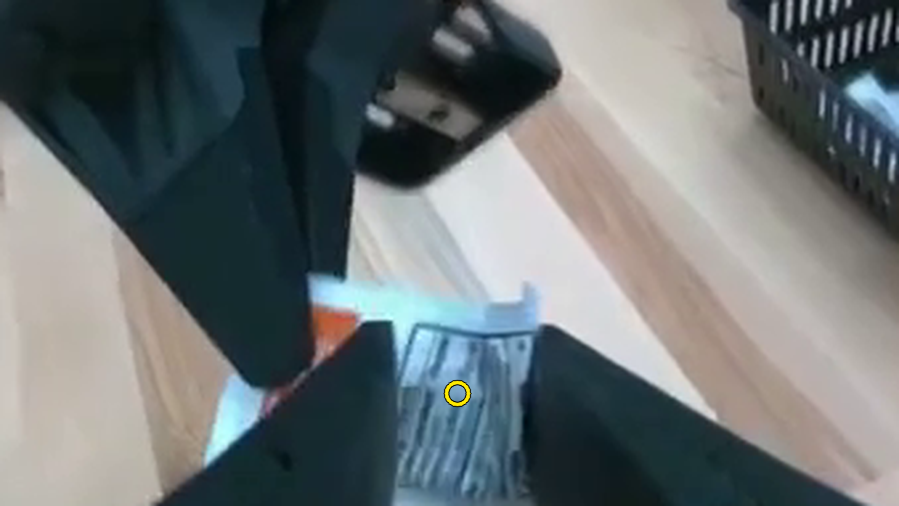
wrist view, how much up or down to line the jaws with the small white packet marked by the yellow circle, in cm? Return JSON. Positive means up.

{"up_cm": -0.2}

